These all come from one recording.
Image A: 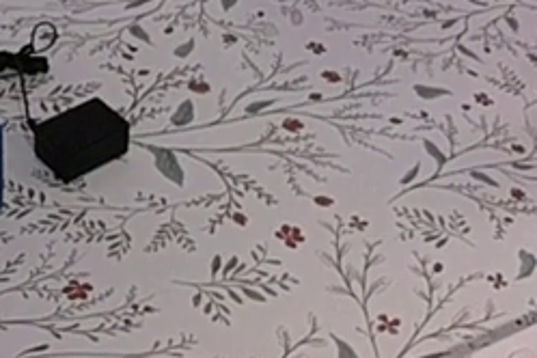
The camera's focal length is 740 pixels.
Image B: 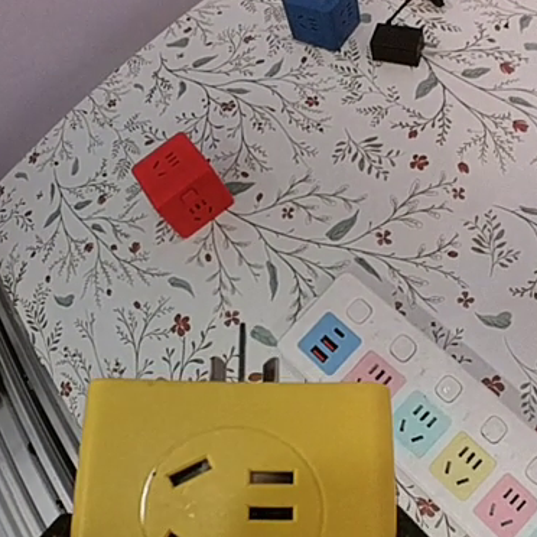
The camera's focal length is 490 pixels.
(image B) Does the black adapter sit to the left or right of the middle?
Right
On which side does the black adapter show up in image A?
Left
